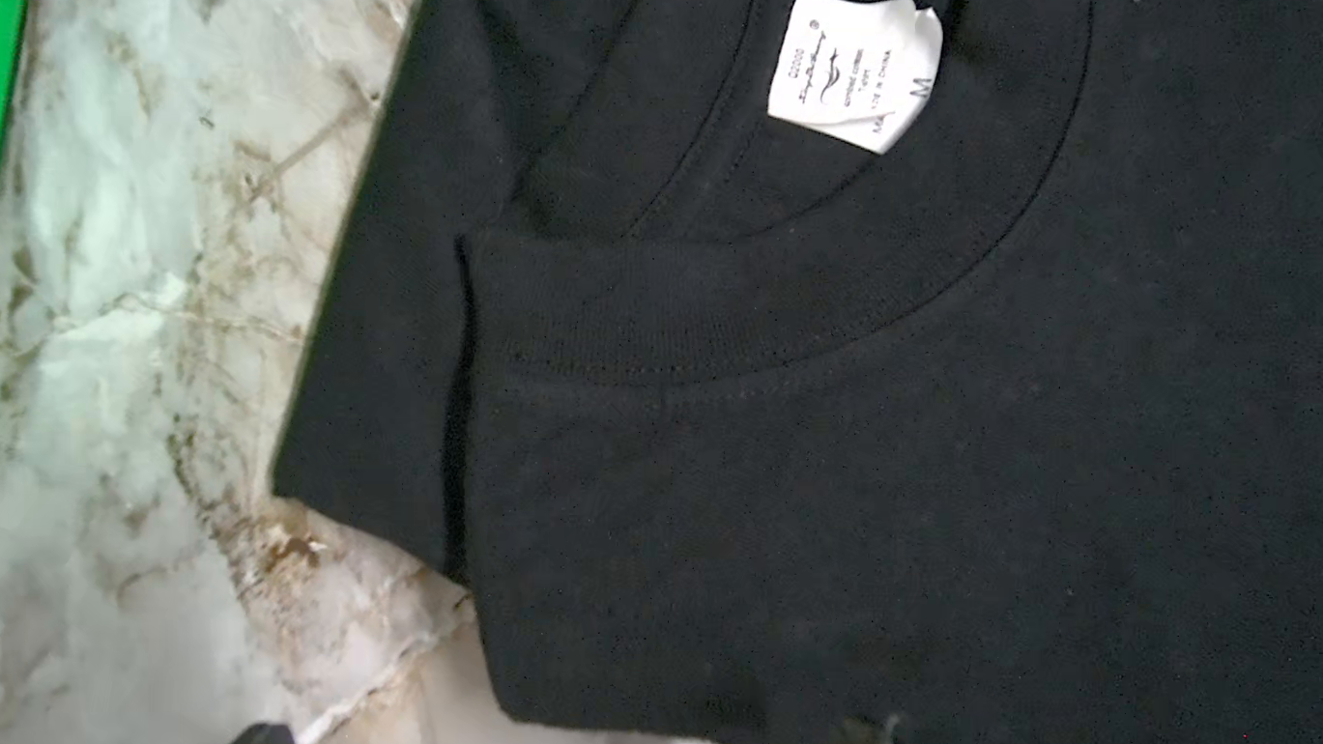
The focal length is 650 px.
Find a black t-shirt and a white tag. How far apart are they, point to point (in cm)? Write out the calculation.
Black t-shirt: pixel (1009, 430), depth ≈ 13.0 cm
White tag: pixel (861, 52), depth ≈ 14.3 cm
Difference in the image plane ≈ 8.1 cm
Depth difference = 14.3 - 13.0 = 1.3 cm
Straight-line distance = sqrt(difference in the image plane^2 + depth difference^2) = sqrt(8.1^2 + 1.3^2) = 8.2 cm
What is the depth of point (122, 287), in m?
0.142
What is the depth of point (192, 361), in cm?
14.0
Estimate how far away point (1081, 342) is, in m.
0.132
